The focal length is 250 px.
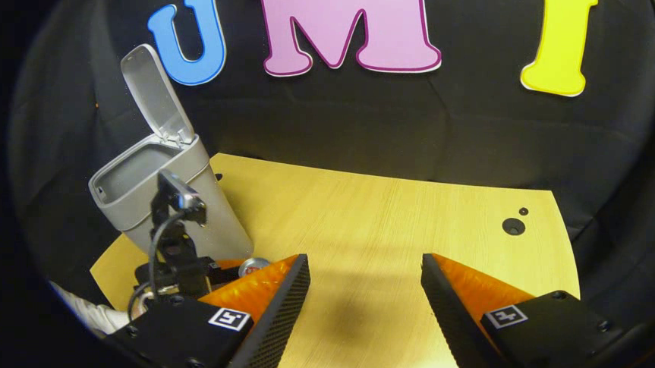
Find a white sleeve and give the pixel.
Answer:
(89,317)

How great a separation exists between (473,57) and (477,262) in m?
0.433

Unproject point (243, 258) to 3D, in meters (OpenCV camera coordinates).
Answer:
(-0.185, 0.186, 0.486)

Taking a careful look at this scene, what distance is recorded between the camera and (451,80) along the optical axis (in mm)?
353

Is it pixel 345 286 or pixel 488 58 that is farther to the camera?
pixel 345 286

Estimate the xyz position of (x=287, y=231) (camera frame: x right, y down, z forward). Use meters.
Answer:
(-0.093, 0.125, 0.543)

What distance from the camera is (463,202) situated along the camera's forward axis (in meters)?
0.511

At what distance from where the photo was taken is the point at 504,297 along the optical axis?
0.257 feet

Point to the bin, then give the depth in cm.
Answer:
(219, 219), 40.6 cm

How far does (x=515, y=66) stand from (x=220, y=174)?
85.2 centimetres

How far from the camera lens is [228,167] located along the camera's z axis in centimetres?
78.3

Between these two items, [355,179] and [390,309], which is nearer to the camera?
[390,309]

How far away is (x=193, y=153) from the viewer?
32.3cm

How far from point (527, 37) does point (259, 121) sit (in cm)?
65.6

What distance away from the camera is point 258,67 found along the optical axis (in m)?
0.477

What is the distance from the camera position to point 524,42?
0.234m

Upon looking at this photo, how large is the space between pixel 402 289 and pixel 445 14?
54.0cm

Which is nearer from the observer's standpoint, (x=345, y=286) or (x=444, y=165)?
(x=345, y=286)

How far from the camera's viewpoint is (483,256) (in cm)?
39.5
